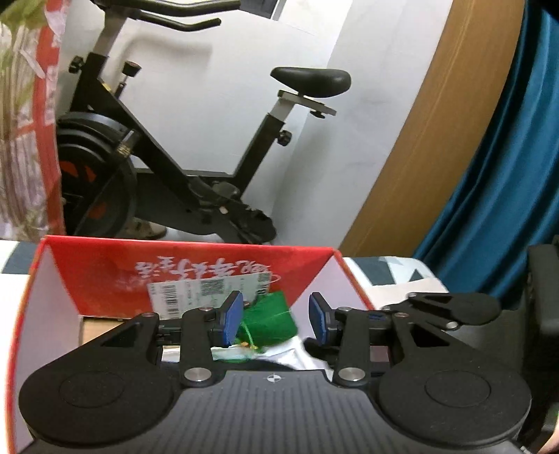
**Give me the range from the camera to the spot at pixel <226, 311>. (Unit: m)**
~0.110m

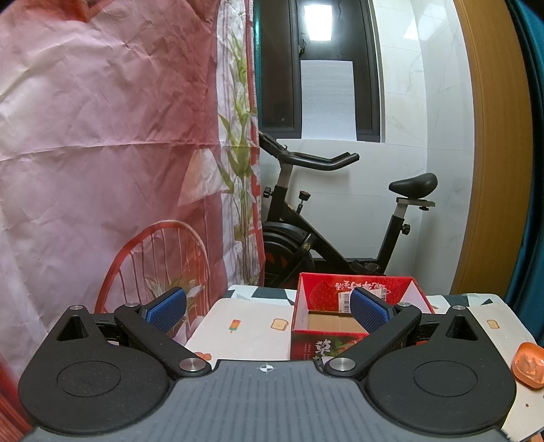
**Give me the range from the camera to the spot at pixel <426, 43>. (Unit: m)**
~0.909m

